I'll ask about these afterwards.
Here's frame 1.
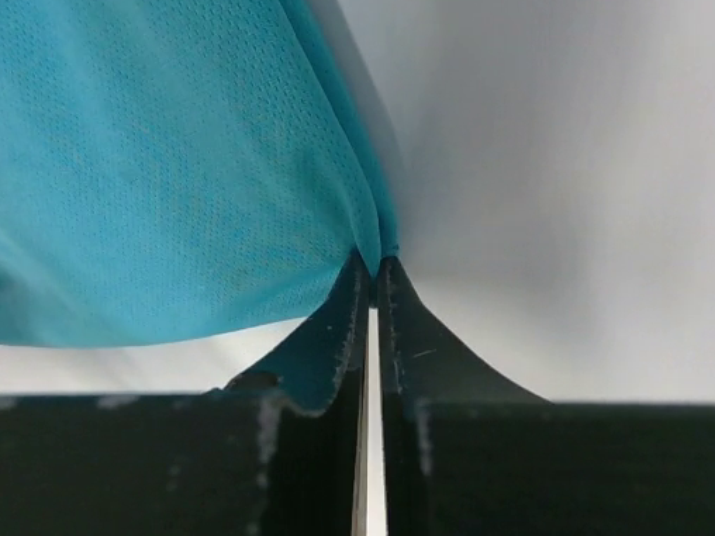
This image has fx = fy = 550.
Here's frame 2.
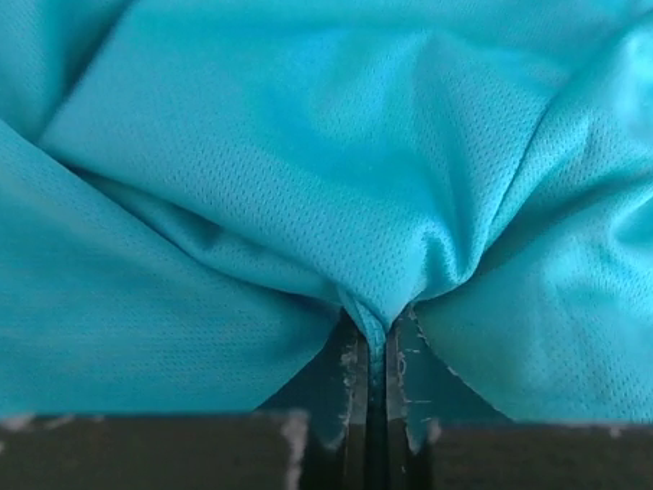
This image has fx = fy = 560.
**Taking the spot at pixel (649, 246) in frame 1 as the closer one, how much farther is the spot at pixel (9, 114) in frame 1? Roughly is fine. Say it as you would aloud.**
Four centimetres

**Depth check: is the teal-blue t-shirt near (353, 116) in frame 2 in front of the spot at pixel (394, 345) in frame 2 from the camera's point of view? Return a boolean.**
False

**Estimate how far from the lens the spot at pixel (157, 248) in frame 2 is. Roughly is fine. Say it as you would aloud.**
Thirteen centimetres

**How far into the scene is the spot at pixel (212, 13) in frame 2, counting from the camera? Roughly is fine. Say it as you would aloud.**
Fourteen centimetres

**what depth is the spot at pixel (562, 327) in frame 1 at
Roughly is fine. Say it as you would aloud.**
Thirteen centimetres

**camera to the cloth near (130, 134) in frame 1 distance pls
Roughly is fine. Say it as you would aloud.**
Fifteen centimetres

